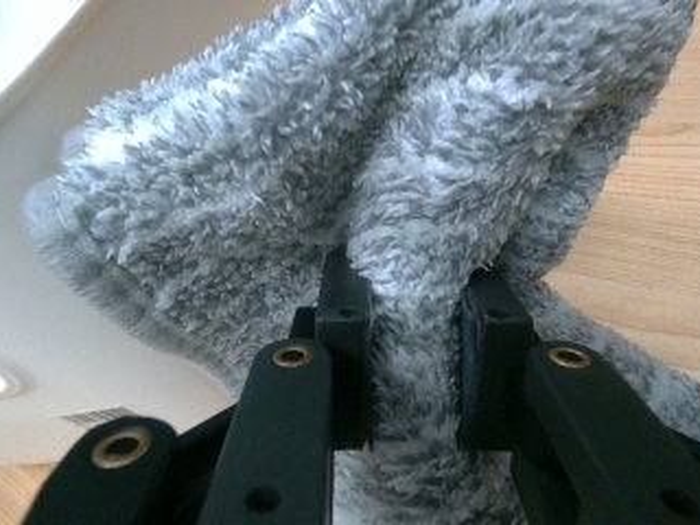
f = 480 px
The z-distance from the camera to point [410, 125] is 8.5 cm.
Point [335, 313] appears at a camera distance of 7.6 cm.
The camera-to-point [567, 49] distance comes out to 7.5 cm.
